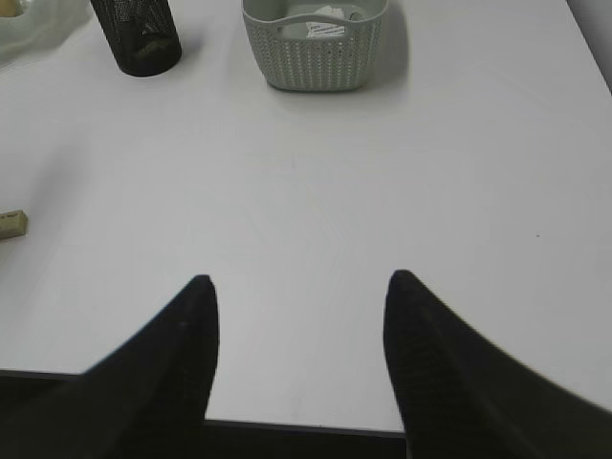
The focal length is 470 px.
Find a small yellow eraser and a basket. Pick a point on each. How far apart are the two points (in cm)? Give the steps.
Small yellow eraser: at (13, 222), depth: about 41.8 cm
Basket: at (294, 61), depth: about 48.3 cm
Difference in the image plane: about 29.5 cm
Depth difference = 48.3 - 41.8 = 6.5 cm
Total distance = sqrt(difference in the image plane^2 + depth difference^2) = sqrt(29.5^2 + 6.5^2) = 30.2 cm
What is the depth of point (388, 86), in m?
0.52
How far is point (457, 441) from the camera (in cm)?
7.4
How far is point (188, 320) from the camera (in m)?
0.09
